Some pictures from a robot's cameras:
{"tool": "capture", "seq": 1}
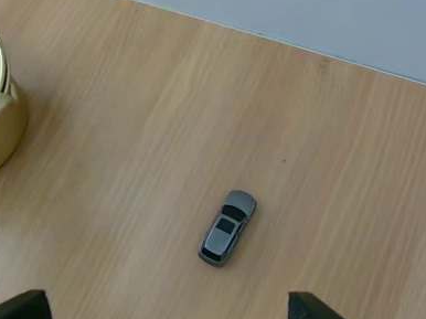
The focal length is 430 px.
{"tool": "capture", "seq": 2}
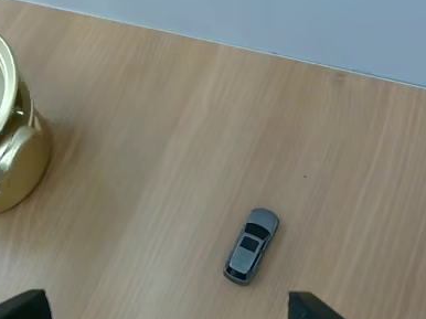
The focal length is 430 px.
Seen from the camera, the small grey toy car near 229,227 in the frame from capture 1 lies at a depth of 35 centimeters.
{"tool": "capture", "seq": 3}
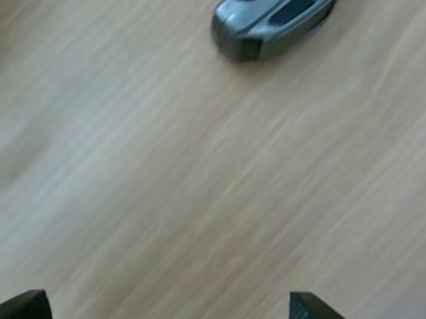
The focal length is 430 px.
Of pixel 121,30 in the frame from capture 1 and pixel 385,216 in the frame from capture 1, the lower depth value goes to pixel 385,216 in the frame from capture 1.
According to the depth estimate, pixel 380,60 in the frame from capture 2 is 40 centimeters from the camera.
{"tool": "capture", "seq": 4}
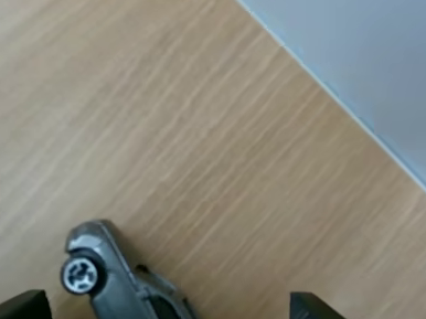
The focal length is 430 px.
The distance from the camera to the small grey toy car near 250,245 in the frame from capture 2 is 35 centimeters.
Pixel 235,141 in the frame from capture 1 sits 40 centimeters from the camera.
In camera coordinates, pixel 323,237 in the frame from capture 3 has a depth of 14 centimeters.
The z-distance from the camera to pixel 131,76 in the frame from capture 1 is 45 centimeters.
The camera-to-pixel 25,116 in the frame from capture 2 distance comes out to 39 centimeters.
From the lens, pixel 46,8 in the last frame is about 14 centimeters away.
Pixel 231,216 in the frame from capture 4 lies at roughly 13 centimeters from the camera.
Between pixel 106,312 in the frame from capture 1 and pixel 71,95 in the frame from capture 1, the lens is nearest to pixel 106,312 in the frame from capture 1.
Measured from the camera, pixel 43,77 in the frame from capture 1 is 46 centimeters away.
